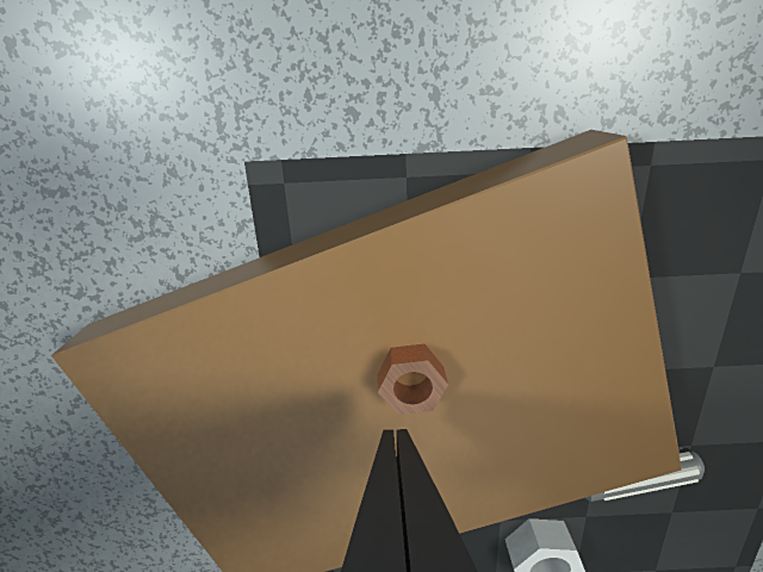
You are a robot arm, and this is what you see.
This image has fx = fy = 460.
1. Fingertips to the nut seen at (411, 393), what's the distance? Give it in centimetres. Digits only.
3.2
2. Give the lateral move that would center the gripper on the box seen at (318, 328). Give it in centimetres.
left by 3.1
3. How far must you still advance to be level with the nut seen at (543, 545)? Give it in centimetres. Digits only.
4.9
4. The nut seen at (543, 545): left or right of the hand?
right
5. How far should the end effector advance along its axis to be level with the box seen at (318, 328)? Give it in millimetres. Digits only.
38
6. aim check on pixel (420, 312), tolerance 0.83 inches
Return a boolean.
false
